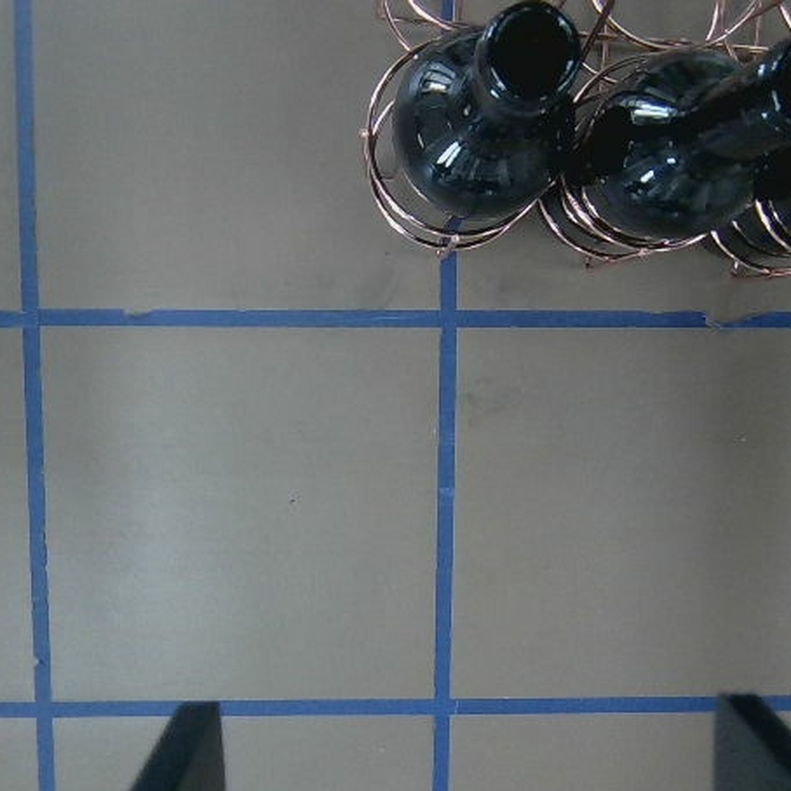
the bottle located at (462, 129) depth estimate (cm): 29.6
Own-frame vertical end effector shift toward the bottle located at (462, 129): up
